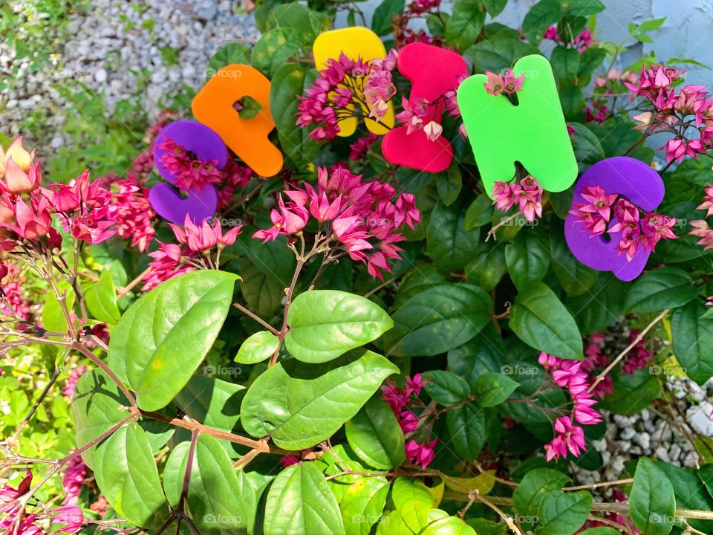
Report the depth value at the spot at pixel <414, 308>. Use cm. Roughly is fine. 47 centimetres
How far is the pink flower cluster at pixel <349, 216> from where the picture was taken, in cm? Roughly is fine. 37 centimetres
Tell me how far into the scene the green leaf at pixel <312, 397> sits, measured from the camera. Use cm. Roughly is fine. 36 centimetres
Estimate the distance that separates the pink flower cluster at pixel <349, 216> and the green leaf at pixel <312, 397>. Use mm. 94 millimetres
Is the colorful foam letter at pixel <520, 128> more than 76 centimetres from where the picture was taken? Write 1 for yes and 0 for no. 0
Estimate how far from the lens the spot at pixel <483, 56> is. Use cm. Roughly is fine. 45 centimetres
